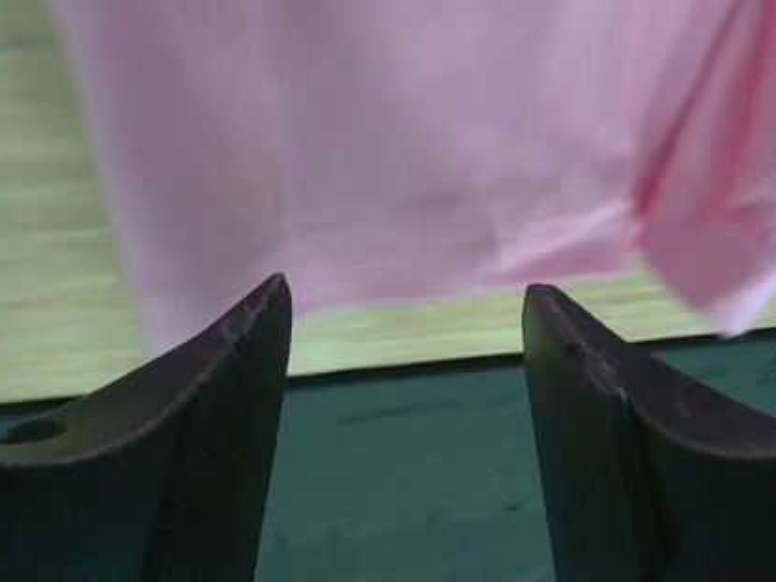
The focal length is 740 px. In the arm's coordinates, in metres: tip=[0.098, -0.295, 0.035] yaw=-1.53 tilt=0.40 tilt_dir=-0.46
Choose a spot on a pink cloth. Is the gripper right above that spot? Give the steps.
Pink cloth: at (436, 29)
Spot straight below the gripper: (389, 230)
Gap right in the picture ≈ 0.011 m
Gap up in the picture ≈ 0.048 m
Picture right, in the arm's axes = (cos(yaw), sin(yaw)) = (cos(-1.53), sin(-1.53)) = (0.041, -0.999)
Picture up, in the arm's axes = (-sin(yaw), cos(yaw)) = (0.999, 0.041)
Move = gap right · picture right + gap up · picture up = 0.011 · (0.041, -0.999) + 0.048 · (0.999, 0.041) = (0.048, -0.009) m
New position = tip + move = (0.098, -0.295) + (0.048, -0.009) = (0.146, -0.304) m
Length of the move = √(0.048² + (-0.009)²) = 0.049 m
Lined up (within 0.02 m)? 0.049 ≥ 0.02, so no
